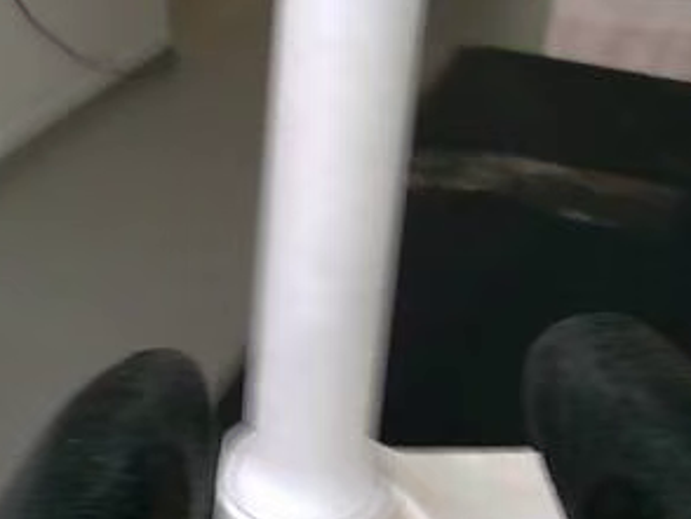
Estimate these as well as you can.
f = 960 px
(1) I'd like the distance from the camera to point [287, 423].
Solution: 24.9 centimeters
(2) In terms of depth, which comes first from the camera: point [626, 477] or point [386, 459]?
Solution: Point [626, 477]
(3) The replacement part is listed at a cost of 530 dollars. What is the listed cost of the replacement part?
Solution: The listed cost is 530 dollars.
(4) Guess how far point [137, 494] is from the lens.
Solution: 7.1 centimeters
(5) Am I right that the corner leg at pixel [341, 59] is closer to the camera than point [595, 517], or not? (yes/no)
Solution: No
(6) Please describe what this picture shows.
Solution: A white cylindrical post with a wider round base stands upright between two dark, rounded gripper fingers, with a large black surface and a grey area behind it.
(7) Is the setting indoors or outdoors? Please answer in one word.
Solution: Indoors
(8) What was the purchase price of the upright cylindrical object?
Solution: Cannot be determined from the photo.
